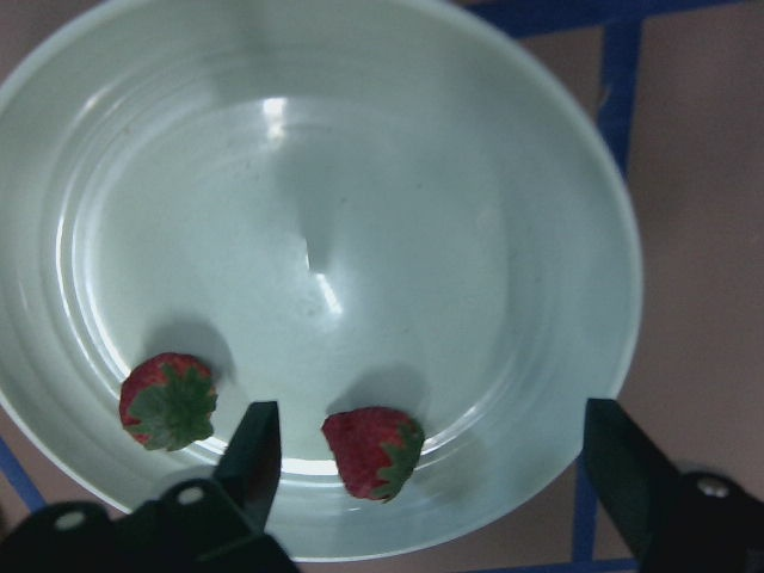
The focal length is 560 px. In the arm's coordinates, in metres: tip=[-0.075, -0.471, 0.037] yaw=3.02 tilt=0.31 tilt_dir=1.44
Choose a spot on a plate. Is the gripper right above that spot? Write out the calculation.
Plate: at (349, 202)
Going straight down, the gripper lands at: (426, 342)
Error right in the image ≈ -0.024 m
Error up in the image ≈ 0.053 m
Image right, in the arm's axes = (cos(yaw), sin(yaw)) = (cos(3.02), sin(3.02)) = (-0.993, 0.121)
Image up, in the arm's axes = (-sin(yaw), cos(yaw)) = (-0.121, -0.993)
Move = error right * image right + error up * image up = -0.024 * (-0.993, 0.121) + 0.053 * (-0.121, -0.993) = (0.017, -0.056) m
Goal = tip + move = (-0.075, -0.471) + (0.017, -0.056) = (-0.058, -0.527) m
Length of the move = sqrt(0.017^2 + (-0.056)^2) = 0.059 m
Lined up (within 0.02 m)? 0.059 >= 0.02, so no
